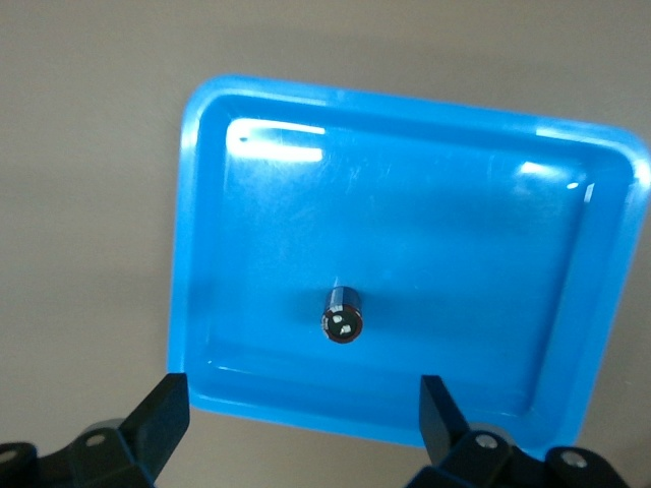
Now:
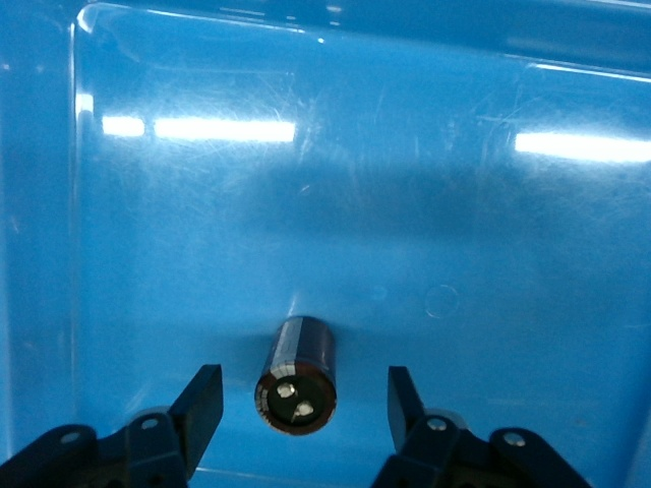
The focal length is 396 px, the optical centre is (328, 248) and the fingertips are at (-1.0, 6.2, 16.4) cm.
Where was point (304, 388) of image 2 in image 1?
[347, 318]
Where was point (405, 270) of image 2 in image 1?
[402, 259]
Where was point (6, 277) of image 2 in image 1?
[190, 248]
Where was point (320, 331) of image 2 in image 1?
[353, 294]
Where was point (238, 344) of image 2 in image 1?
[305, 301]
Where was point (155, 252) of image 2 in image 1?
[261, 248]
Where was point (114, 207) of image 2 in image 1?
[240, 223]
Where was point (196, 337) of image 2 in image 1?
[282, 296]
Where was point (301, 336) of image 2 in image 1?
[344, 294]
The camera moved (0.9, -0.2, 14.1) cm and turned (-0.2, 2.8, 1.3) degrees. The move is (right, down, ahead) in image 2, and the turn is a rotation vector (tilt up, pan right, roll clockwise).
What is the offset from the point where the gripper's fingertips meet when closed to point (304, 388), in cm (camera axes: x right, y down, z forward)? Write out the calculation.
Same point in image 1: (347, 318)
Lens distortion: small
Without the rotation = (347, 318) rotated by (0.2, -2.8, -1.3) degrees = (329, 316)
Disparity in y = 316 - 388 = -72 px
Pixels from centre = 316 - 248 = 68 px
Depth = (focal length * move down - pixels from centre * move ahead) / disparity = (396 * (-0.2) - 68 * 14.1) / (-72) = (-79.2 - 958.8) / (-72) = -1038 / (-72) = 14.4 cm
Right of the camera = (x - centre x) * depth / focal length = (304 - 328) * 14.4 / 396 = -0.9 cm
Down from the camera = (y - centre y) * depth / focal length = (388 - 248) * 14.4 / 396 = 5.1 cm
From the fingertips = (right, down, depth) - fingertips = (-0.9, 5.1, 14.4) - (-1.0, 6.2, 16.4) = (0.1, -1.1, -2.0) cm
Between the fingers? maybe
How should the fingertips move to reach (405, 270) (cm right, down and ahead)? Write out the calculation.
Same point in image 1: (402, 259)
Lens distortion: small
Without the rotation = (402, 259) rotated by (0.2, -2.8, -1.3) degrees = (382, 256)
Disparity in x = 382 - 405 = -23 px
Pixels from centre = 382 - 328 = 54 px
Depth = (focal length * move right - pixels from centre * move ahead) / disparity = (396 * 0.9 - 54 * 14.1) / (-23) = (356.4 - 761.4) / (-23) = -405 / (-23) = 17.6 cm
Right of the camera = (x - centre x) * depth / focal length = (405 - 328) * 17.6 / 396 = 3.4 cm
Down from the camera = (y - centre y) * depth / focal length = (270 - 248) * 17.6 / 396 = 1.0 cm
From the fingertips = (right, down, depth) - fingertips = (3.4, 1.0, 17.6) - (-1.0, 6.2, 16.4) = (4.4, -5.2, 1.2) cm
Between the fingers? no
